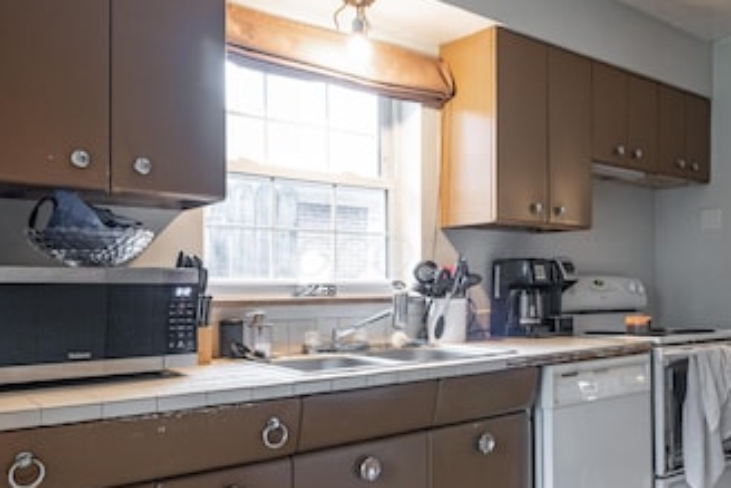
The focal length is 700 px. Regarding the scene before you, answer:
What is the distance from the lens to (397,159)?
121 inches

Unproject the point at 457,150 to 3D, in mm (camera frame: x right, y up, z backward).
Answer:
(401, 397, -2968)

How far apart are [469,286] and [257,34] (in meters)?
1.27

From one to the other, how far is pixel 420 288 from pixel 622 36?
5.32 ft

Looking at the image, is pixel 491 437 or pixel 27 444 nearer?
pixel 27 444

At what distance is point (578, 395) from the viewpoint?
2486 millimetres

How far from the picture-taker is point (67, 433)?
1510mm

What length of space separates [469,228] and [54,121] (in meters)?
1.80

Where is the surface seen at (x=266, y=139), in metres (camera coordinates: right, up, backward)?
(-0.36, 0.39, -2.70)

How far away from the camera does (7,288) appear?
1.67 meters

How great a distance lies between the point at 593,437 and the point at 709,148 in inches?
80.3

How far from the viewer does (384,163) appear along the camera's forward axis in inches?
120

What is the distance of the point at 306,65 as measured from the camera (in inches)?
102

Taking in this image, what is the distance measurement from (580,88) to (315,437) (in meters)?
2.06

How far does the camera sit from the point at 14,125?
178 cm

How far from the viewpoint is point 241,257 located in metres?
2.60

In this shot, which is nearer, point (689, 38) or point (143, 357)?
point (143, 357)

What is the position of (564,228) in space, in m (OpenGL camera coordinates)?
(0.90, 0.07, -3.09)

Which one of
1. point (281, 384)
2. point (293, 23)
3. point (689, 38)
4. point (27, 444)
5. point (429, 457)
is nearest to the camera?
point (27, 444)

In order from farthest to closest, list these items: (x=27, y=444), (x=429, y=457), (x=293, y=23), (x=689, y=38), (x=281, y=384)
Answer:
(x=689, y=38)
(x=293, y=23)
(x=429, y=457)
(x=281, y=384)
(x=27, y=444)

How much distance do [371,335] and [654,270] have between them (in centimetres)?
206

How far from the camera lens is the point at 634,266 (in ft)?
12.7

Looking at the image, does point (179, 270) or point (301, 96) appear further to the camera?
point (301, 96)
